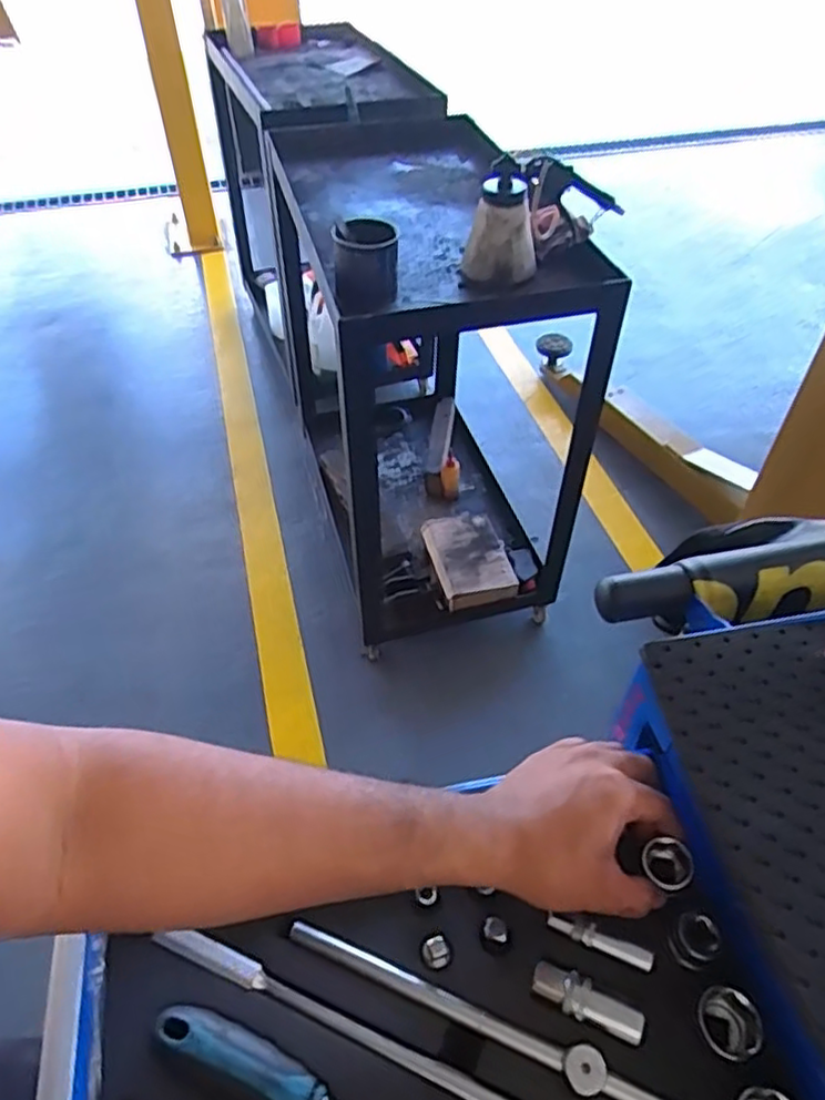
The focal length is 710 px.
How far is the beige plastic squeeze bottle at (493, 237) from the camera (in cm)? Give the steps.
Edge pixels: (498, 175), (498, 286)
True size ≈ 18.6 cm
Apparent size = 286 - 175 = 111 px
Distance from the camera = focal length × true size / apparent size = 710 × 18.6 / 111 = 119.0 cm
